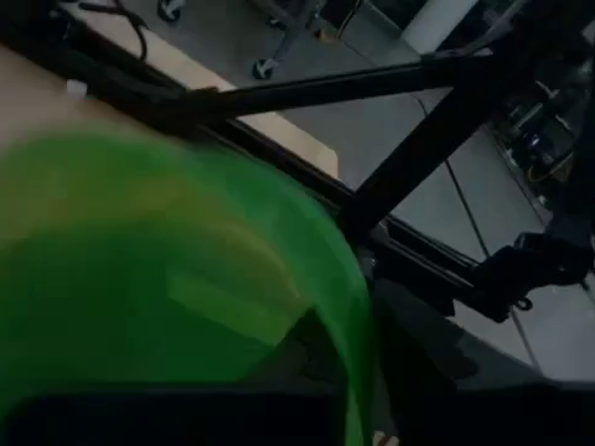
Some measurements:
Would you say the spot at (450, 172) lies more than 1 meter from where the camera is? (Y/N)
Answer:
Y
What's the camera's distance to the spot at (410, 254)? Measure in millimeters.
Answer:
496 millimeters
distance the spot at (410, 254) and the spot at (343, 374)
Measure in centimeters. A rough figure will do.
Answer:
46 centimeters
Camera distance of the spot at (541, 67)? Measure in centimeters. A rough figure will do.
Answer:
31 centimeters
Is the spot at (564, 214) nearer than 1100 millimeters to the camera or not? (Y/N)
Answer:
Y
